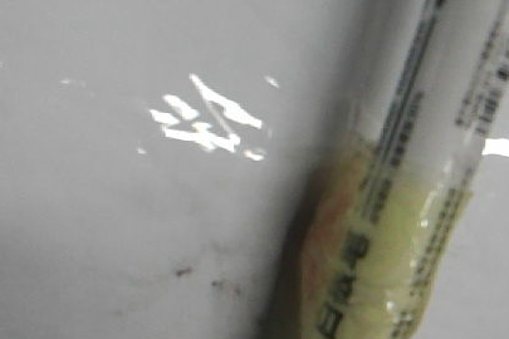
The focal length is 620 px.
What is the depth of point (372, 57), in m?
0.10
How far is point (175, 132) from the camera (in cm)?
8.9
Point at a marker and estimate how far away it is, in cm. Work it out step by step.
Pixel: (395, 197)
Edge pixels: (314, 218), (436, 266)
Size in the image = sqrt((436 - 314)^2 + (266 - 218)^2) = 131 px
True size ≈ 2.0 cm
Depth = focal length * true size / size in the image = 620 * 2.0 / 131 = 9.5 cm
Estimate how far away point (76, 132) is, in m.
0.08
